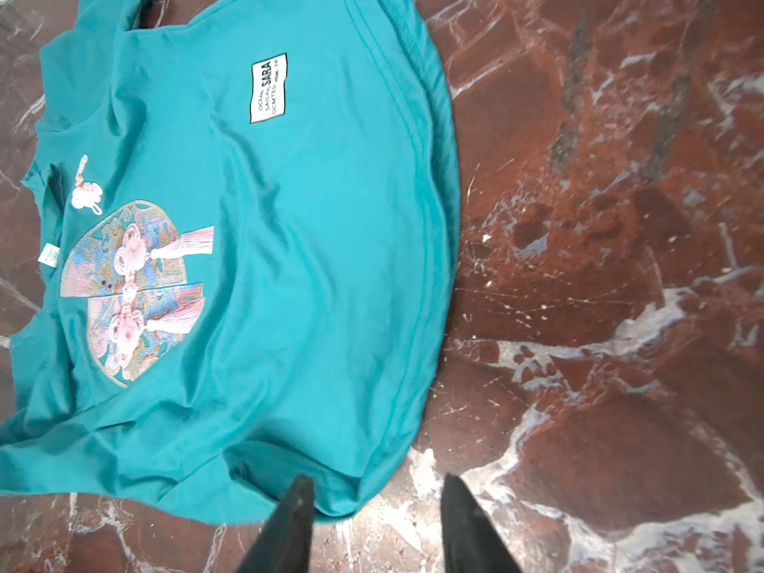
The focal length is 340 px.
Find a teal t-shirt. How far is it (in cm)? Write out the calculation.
Pixel: (242, 180)
Edges: (174, 513), (191, 22)
Size in the image = sqrt((191 - 174)**2 + (513 - 22)**2) = 491 px
True size ~ 37.6 cm
Distance from the camera = focal length * true size / size in the image = 340 * 37.6 / 491 = 26.0 cm
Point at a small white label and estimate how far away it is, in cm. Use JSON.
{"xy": [51, 251], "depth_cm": 36.0}
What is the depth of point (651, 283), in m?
0.161
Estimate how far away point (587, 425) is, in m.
0.164
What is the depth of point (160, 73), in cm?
31.7
